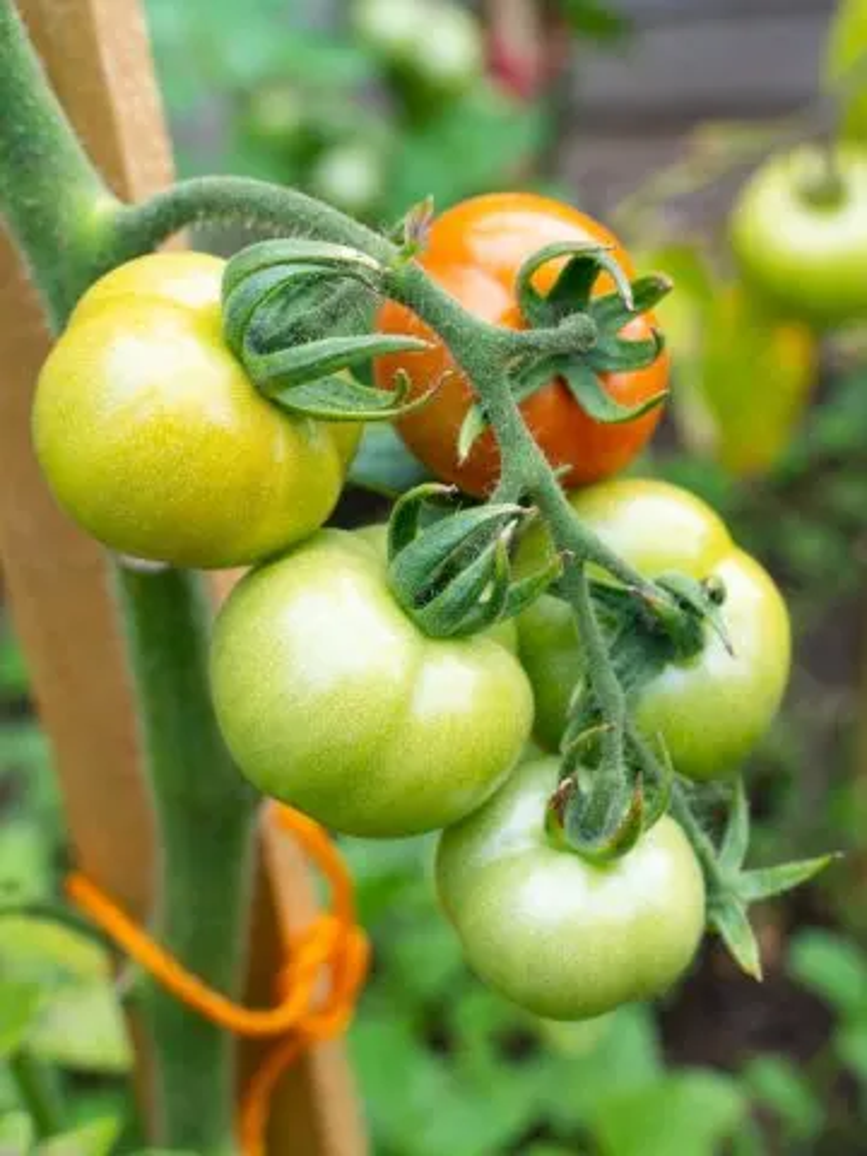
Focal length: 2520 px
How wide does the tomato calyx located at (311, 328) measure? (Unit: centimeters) 3.4 centimeters
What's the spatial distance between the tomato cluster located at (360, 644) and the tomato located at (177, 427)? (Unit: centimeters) 4.4 centimeters
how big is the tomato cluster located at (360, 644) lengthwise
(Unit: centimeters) 13.9 centimeters
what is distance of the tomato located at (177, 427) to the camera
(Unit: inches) 15.1 inches
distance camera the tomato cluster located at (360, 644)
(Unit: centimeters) 39.2 centimeters
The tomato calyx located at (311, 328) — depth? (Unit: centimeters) 38.8 centimeters
